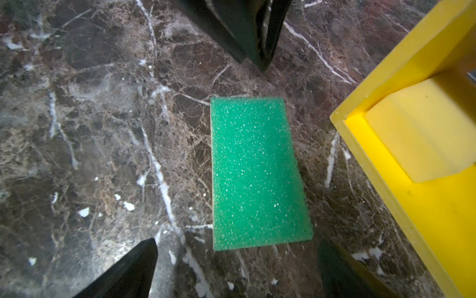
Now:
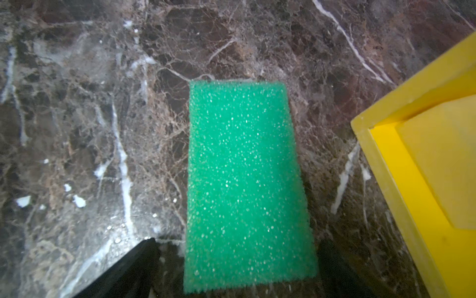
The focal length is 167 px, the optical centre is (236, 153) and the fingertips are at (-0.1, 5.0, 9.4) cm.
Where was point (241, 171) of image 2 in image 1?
[252, 163]
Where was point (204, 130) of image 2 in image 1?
[223, 133]
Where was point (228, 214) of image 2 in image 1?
[244, 194]
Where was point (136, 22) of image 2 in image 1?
[149, 60]
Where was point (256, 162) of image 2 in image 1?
[263, 157]
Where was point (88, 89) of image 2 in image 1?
[120, 118]
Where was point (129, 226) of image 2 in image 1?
[172, 219]
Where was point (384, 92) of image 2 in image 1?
[351, 90]
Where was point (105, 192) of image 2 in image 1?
[148, 196]
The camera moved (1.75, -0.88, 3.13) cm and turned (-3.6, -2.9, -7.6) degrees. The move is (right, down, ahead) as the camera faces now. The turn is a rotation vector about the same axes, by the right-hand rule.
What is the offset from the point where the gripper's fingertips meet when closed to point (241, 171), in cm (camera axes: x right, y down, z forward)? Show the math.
Match in image 1: (252, 163)
Lens distortion: small
Corrected for the turn = (252, 163) rotated by (3.6, 2.9, 7.6) degrees = (260, 155)
Disparity in x = 260 - 241 = 19 px
Pixels from centre = 260 - 236 = 24 px
Depth = (focal length * move right - pixels from centre * move ahead) / disparity = (167 * 1.75 - 24 * 3.13) / 19 = (292.25 - 75.12) / 19 = 217.13 / 19 = 11.4 cm
Right of the camera = (x - centre x) * depth / focal length = (241 - 236) * 11.4 / 167 = 0.3 cm
Down from the camera = (y - centre y) * depth / focal length = (171 - 153) * 11.4 / 167 = 1.2 cm
Offset = (right, down, depth) - fingertips = (0.3, 1.2, 11.4) - (-0.1, 5.0, 9.4) = (0.4, -3.8, 2.0) cm
Between the fingers? no
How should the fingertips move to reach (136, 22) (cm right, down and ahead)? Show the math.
Match in image 1: (149, 60)
Lens distortion: small
Corrected for the turn = (149, 60) rotated by (3.6, 2.9, 7.6) degrees = (170, 38)
Disparity in x = 170 - 136 = 34 px
Pixels from centre = 170 - 236 = -66 px
Depth = (focal length * move right - pixels from centre * move ahead) / disparity = (167 * 1.75 - (-66) * 3.13) / 34 = (292.25 - (-206.58)) / 34 = 498.83 / 34 = 14.7 cm
Right of the camera: about -8.8 cm
Down from the camera: about -10.9 cm
Offset = (right, down, depth) - fingertips = (-8.8, -10.9, 14.7) - (-0.1, 5.0, 9.4) = (-8.7, -15.9, 5.3) cm
Between the fingers? no
